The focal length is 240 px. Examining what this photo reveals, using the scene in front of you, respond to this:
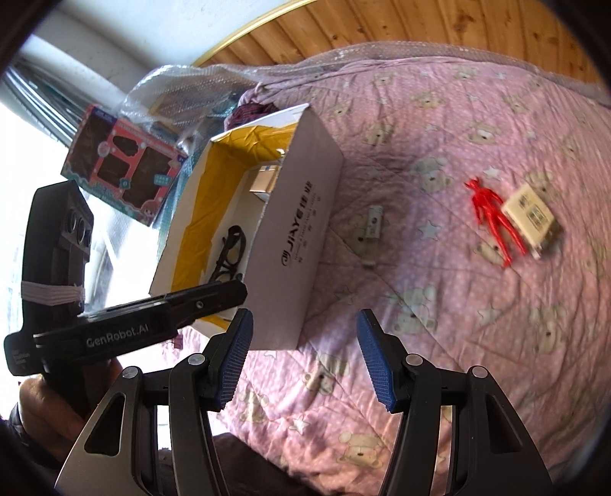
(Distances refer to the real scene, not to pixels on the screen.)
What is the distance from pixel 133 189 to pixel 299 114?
69.5 centimetres

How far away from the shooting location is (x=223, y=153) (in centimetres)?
41.2

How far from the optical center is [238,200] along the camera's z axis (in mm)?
453

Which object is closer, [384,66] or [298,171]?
[298,171]

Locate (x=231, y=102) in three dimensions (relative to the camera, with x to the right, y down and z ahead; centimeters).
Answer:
(-22.8, -48.4, 61.9)

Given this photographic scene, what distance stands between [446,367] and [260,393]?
24.9cm

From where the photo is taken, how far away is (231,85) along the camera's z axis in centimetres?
58.2

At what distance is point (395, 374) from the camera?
68mm

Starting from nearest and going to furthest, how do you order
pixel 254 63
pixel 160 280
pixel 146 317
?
pixel 146 317 → pixel 160 280 → pixel 254 63

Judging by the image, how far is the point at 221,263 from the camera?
1.278 feet

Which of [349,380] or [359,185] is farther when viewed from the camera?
[359,185]

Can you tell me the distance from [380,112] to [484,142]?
193 mm

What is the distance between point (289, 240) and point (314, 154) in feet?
0.39

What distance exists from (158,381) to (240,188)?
438 millimetres

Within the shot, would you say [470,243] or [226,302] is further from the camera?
[470,243]

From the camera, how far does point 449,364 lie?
0.19 metres

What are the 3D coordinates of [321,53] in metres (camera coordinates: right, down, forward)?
(0.047, -0.497, 0.429)

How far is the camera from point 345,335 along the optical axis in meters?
0.27

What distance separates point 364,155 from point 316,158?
10.2 centimetres

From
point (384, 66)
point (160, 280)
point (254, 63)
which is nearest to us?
point (160, 280)

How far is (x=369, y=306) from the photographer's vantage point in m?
0.26

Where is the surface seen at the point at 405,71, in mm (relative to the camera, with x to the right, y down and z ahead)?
(217, -384, 354)

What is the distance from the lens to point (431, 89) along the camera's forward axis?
313 millimetres
